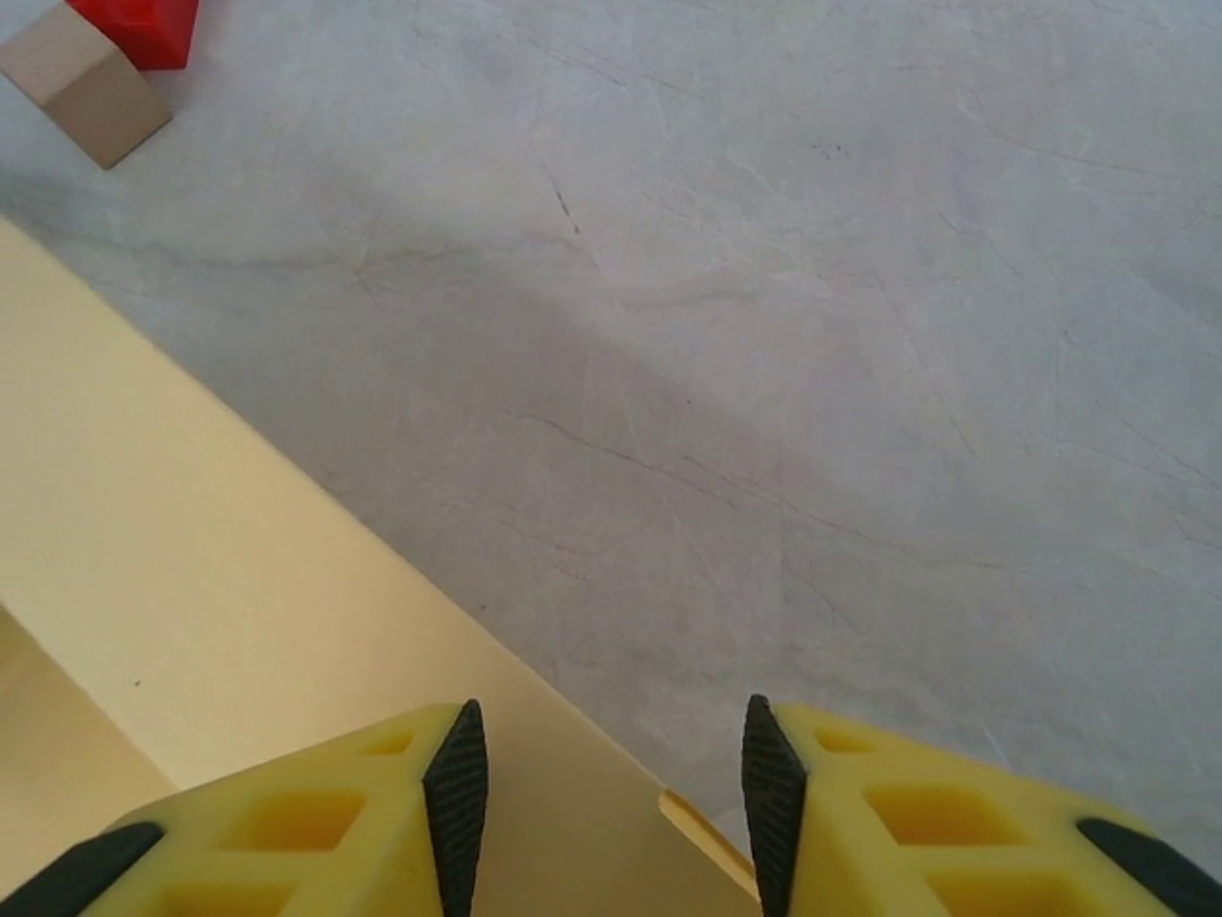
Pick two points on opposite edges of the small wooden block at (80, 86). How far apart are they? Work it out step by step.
Actual span ≈ 2.9 cm
Opposite edges: (51, 117), (117, 48)
Span in pixels = √((117 - 51)² + (117 - 48)²) = 95 px
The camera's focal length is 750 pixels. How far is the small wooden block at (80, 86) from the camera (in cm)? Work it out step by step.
Depth = focal length · actual span / span in pixels = 750 · 2.9 / 95 = 22.9 cm
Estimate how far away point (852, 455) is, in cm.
21.3
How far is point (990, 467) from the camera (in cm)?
21.0
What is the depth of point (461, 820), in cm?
8.2
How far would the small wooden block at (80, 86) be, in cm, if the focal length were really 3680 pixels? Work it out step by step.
Depth = focal length · actual span / span in pixels = 3680 · 2.9 / 95 = 112.3 cm
